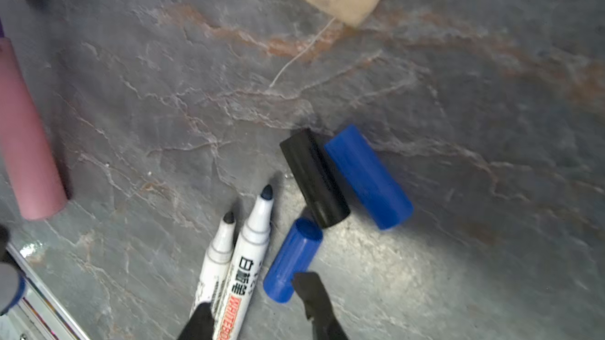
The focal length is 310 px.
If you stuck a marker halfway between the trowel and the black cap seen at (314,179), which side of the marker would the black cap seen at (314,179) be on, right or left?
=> right
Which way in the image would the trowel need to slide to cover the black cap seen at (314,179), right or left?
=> right
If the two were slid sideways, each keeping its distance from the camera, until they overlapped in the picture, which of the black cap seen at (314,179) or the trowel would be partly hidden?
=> the trowel
